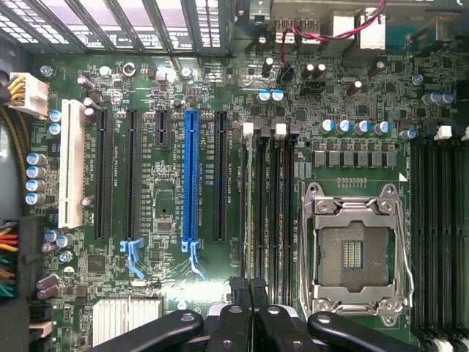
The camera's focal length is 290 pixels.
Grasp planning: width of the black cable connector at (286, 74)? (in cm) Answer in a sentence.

The width of the black cable connector at (286, 74) is 1.3 cm.

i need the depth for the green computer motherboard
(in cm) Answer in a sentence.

The camera is separated from the green computer motherboard by 20.2 cm.

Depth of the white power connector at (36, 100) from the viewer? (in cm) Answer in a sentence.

The distance between the camera and the white power connector at (36, 100) comes out to 19.3 cm.

